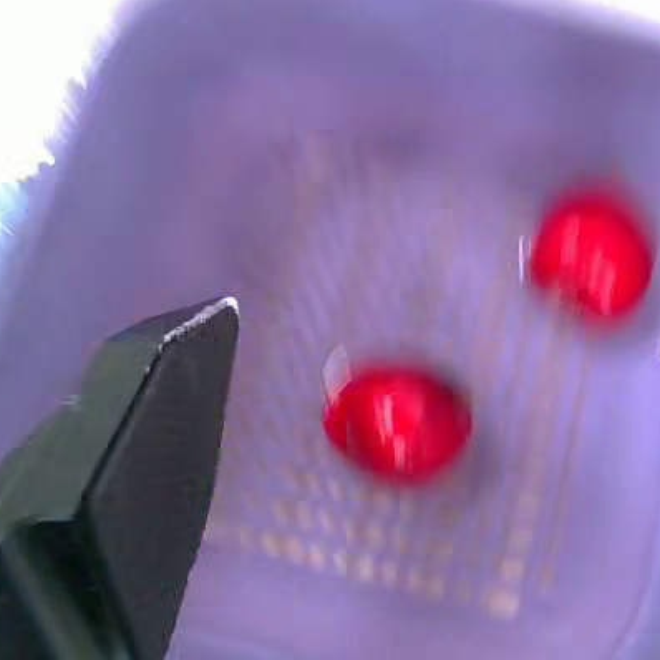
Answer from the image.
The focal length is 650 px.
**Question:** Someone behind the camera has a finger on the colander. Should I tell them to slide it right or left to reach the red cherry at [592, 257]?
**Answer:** Right

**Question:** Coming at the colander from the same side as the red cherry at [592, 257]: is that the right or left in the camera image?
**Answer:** Right

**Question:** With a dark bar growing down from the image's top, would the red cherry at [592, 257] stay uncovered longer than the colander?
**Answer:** Yes

